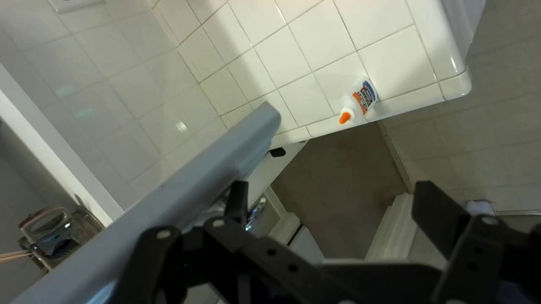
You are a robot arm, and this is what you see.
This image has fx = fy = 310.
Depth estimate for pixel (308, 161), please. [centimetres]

227.3

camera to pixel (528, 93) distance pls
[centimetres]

131.5

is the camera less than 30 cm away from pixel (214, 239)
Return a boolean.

true

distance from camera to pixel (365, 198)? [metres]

2.163

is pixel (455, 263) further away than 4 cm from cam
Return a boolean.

true

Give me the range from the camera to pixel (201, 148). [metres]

0.882

